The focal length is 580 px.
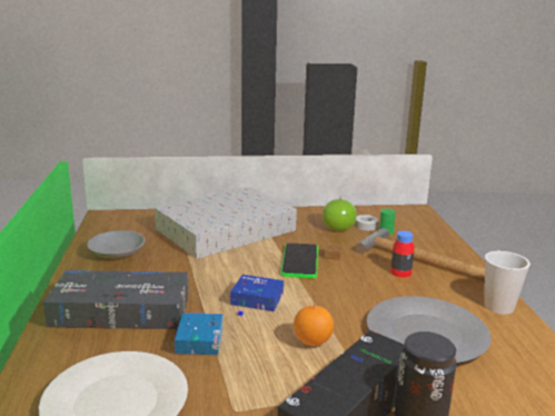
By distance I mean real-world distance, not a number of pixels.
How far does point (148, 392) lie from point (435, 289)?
598 millimetres

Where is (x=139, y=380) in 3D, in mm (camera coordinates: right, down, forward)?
(-205, 257, 864)

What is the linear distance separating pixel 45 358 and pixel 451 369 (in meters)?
0.61

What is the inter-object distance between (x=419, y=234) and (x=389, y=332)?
463mm

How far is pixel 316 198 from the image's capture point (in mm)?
1610

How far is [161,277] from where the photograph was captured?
3.503 ft

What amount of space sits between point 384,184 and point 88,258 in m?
0.81

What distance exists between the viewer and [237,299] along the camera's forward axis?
1.07m

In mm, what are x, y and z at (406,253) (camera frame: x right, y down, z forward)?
(260, 91, 1179)

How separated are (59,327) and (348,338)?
0.49 m

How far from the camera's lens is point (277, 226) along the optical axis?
1.37 m

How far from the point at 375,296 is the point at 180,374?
0.43 meters

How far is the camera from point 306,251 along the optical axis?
1.28 meters

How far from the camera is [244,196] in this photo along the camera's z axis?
1.46 metres

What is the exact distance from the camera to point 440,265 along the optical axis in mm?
1233

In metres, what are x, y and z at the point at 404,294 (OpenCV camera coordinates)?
(0.246, 0.167, 1.137)

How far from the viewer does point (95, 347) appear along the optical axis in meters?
0.95

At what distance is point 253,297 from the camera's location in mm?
1060
